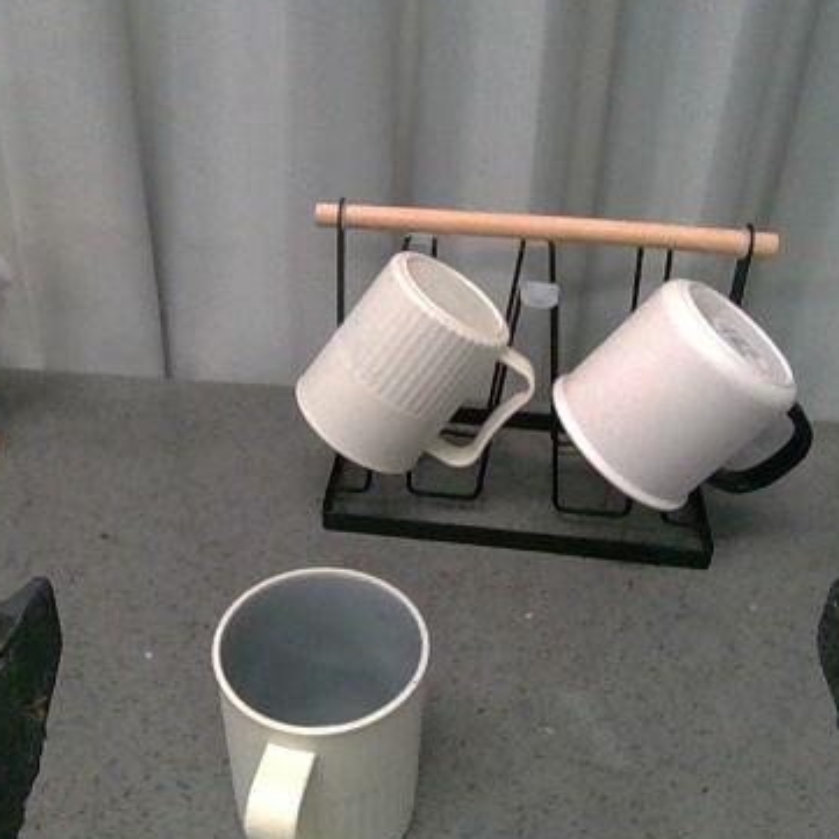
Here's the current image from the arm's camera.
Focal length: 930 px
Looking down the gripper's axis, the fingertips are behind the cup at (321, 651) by 20.4 centimeters.
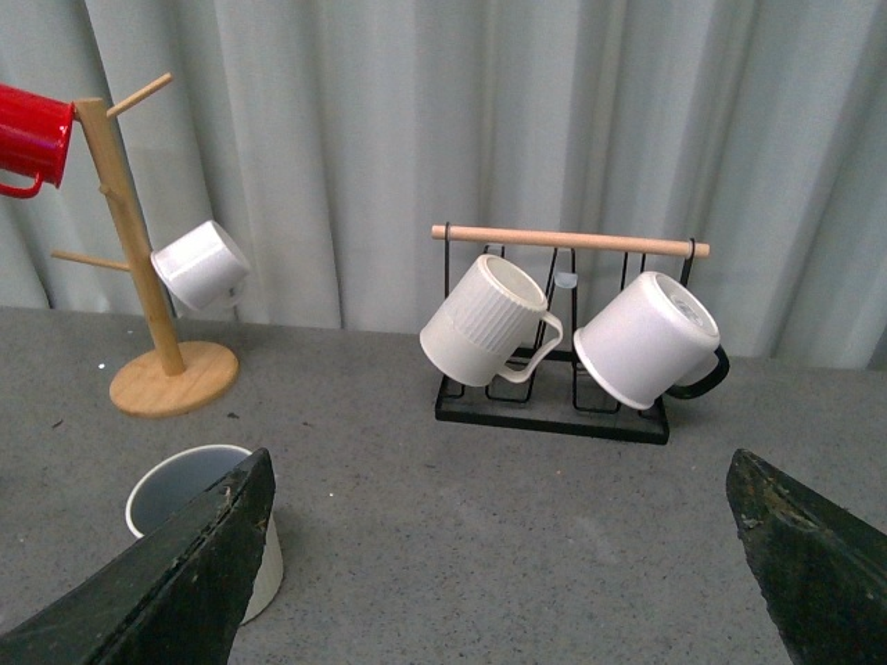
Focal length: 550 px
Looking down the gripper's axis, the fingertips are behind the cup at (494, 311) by 33.9 centimeters.
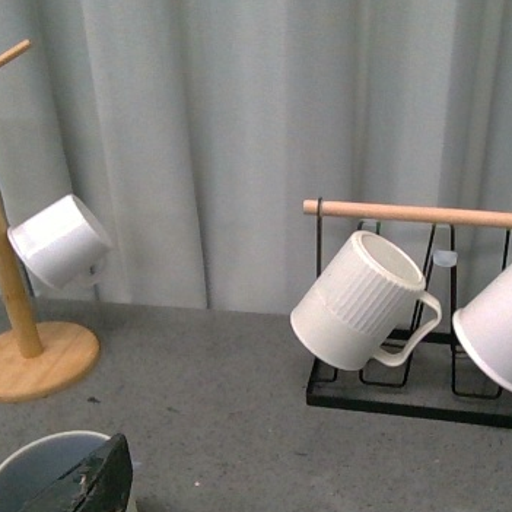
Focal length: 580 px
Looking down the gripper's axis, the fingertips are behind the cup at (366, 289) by 33.8 centimeters.
